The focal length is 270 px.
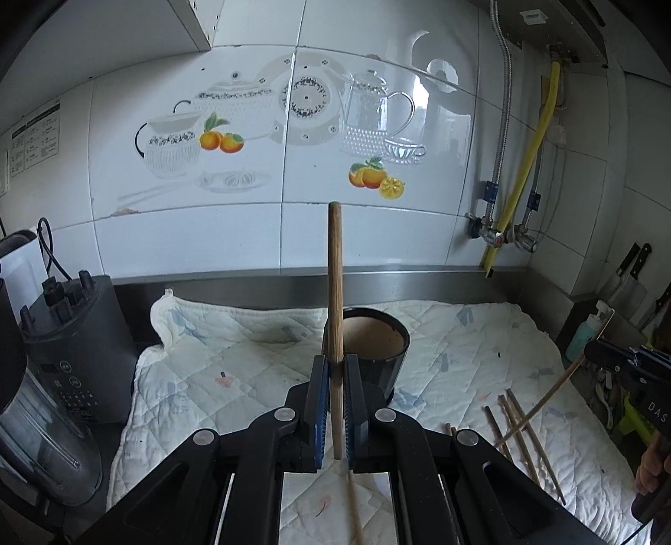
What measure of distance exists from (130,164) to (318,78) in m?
0.30

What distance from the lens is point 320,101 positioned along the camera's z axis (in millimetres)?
335

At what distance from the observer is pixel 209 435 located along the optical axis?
0.06 m

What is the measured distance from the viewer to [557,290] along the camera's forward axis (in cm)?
50.7

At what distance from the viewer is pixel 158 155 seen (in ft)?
0.99

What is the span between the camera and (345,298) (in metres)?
0.47

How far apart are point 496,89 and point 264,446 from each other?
0.64 meters

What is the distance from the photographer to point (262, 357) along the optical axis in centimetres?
39.4

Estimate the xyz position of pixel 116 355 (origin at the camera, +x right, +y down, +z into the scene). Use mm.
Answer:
(-301, 105, 260)

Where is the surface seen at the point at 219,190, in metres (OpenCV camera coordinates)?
(-0.170, -0.123, 0.354)

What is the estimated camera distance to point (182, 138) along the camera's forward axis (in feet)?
0.99

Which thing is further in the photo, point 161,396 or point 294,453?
point 161,396

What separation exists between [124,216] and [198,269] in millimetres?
159

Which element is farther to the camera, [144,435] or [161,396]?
[161,396]

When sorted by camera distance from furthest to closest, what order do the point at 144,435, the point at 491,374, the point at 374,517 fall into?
the point at 491,374, the point at 144,435, the point at 374,517

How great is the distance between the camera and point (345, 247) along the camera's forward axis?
0.45 metres

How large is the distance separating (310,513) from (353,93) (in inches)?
21.28

